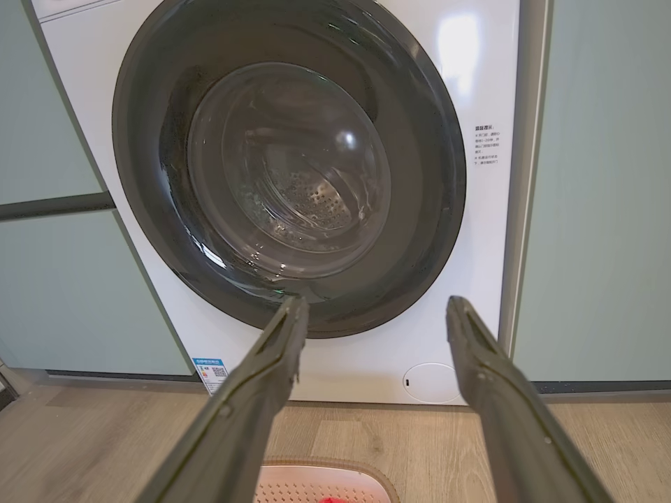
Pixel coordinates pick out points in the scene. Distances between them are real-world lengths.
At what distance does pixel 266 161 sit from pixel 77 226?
384mm

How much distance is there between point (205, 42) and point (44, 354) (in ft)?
2.80

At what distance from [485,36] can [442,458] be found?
0.65 m

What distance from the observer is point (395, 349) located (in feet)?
1.99

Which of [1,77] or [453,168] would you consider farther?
[1,77]

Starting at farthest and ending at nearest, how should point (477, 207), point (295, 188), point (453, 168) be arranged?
point (295, 188) → point (477, 207) → point (453, 168)

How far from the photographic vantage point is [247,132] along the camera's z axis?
1.653ft

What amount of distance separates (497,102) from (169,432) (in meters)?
0.88

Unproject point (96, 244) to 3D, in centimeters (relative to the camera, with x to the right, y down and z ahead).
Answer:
(-42.6, -1.3, 65.4)

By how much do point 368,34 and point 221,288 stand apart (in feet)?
1.43

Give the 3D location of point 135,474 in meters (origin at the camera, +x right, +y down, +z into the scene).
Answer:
(-0.383, 0.430, 0.689)

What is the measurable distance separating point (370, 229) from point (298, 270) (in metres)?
0.14

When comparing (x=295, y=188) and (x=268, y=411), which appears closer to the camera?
(x=268, y=411)

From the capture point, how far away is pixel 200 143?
1.689 ft

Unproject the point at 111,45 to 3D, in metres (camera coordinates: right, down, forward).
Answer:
(-0.299, -0.275, 0.477)

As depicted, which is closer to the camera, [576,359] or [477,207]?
[477,207]

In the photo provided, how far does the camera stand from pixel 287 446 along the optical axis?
67.6 centimetres

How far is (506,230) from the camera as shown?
0.47 meters

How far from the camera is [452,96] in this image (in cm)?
40.7

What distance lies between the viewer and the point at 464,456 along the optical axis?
58.4 cm

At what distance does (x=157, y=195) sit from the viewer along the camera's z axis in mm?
543

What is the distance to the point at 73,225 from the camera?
64.4 centimetres

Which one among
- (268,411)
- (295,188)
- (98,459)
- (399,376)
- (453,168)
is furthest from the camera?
(98,459)
